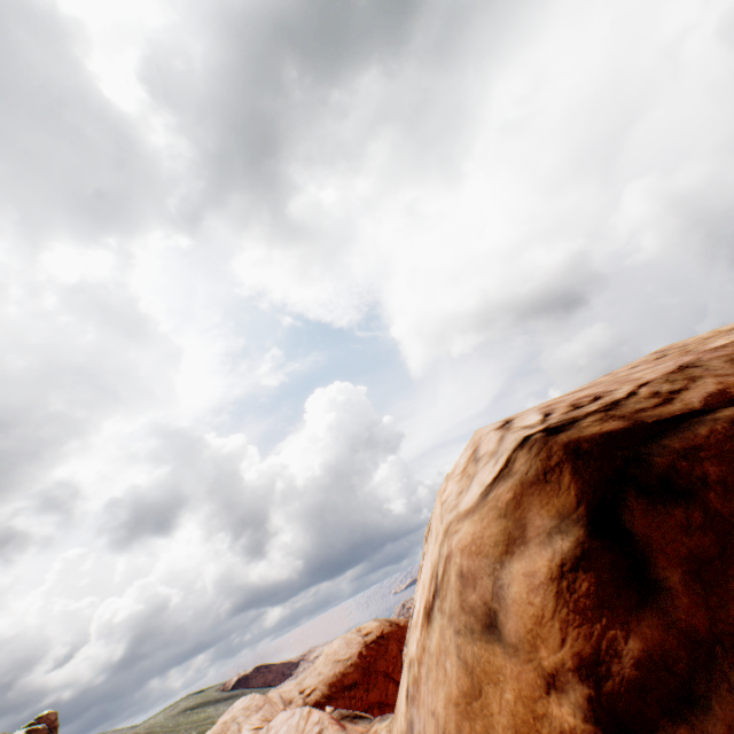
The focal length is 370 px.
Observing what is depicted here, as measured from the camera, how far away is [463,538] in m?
2.34

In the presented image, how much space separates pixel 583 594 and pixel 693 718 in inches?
18.3

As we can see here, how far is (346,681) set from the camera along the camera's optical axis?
77.2ft

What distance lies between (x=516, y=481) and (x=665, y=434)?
81cm

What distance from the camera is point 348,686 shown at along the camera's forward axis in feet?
76.5

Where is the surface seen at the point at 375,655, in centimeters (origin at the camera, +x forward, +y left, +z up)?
(2478, -58, -1948)

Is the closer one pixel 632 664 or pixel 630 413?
pixel 632 664

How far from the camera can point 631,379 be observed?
3549mm

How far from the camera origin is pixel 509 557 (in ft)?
6.68

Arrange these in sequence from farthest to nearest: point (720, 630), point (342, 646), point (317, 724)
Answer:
point (342, 646) → point (317, 724) → point (720, 630)

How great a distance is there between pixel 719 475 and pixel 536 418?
5.07 ft

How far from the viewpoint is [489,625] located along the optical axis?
6.60 feet

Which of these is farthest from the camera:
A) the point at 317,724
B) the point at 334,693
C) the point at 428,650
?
the point at 334,693

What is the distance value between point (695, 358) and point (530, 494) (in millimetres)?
2633

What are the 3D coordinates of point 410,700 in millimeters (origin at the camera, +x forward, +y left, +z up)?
(3025, -355, -2746)

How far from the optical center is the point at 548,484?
2051 millimetres

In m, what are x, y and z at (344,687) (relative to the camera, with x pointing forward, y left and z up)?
(23.27, 1.42, -20.32)

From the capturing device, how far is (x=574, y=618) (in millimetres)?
1677

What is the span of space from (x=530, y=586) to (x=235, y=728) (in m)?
30.9

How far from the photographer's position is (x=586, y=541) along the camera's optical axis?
178 centimetres

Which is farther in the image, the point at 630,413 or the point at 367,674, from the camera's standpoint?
the point at 367,674

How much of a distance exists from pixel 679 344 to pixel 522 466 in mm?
8331
